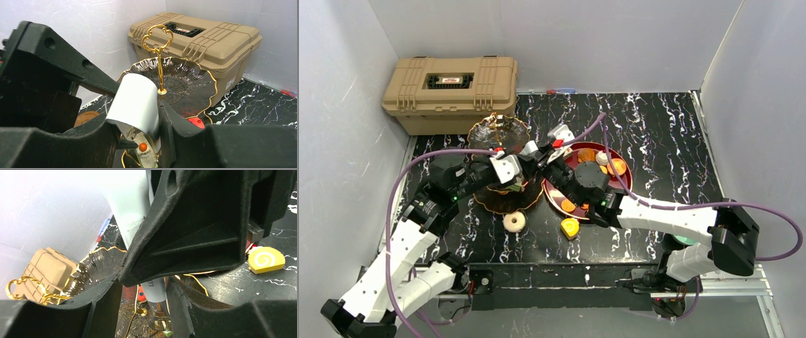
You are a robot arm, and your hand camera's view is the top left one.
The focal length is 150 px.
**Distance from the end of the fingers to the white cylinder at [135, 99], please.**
50 mm.

